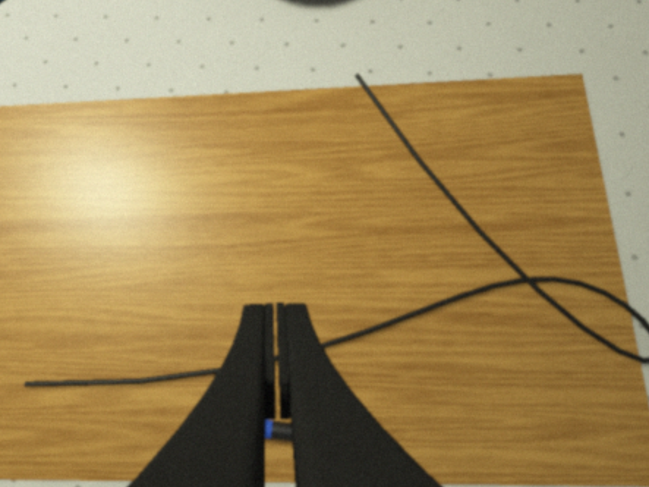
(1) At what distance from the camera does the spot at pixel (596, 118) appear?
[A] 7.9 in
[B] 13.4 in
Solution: B
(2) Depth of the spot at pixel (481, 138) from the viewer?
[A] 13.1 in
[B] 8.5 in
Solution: A
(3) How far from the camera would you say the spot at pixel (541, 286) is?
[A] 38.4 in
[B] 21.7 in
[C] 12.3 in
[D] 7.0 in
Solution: C
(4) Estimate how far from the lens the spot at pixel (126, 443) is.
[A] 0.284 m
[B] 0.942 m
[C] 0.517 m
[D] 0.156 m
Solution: A
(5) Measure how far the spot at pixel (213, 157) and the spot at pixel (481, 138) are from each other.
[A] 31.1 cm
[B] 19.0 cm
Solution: B
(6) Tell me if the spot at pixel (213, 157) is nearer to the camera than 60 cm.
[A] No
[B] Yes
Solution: B
